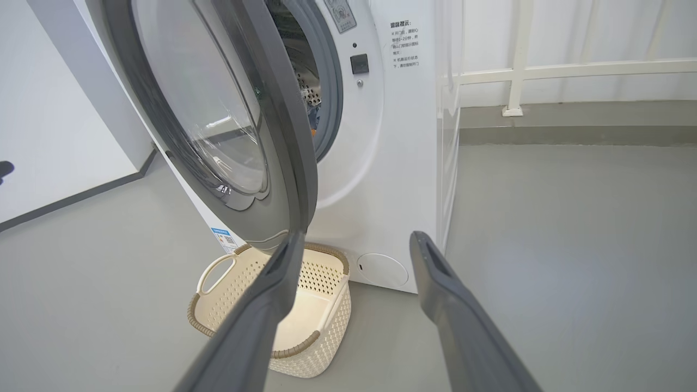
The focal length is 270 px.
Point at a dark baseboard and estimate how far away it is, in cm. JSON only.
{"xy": [136, 176], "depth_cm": 129.8}
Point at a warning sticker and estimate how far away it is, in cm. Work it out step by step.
Location: (403, 29)
Edge pixels: (391, 44), (418, 43)
Size in pixels = sqrt((418 - 391)^2 + (44 - 43)^2) = 27 px
True size: about 3.0 cm
Depth = focal length * true size / size in pixels = 270 * 3.0 / 27 = 30.0 cm
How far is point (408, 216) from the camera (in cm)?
42.3
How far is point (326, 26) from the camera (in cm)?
32.6
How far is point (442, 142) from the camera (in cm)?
35.6
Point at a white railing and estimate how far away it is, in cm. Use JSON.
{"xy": [519, 74], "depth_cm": 90.6}
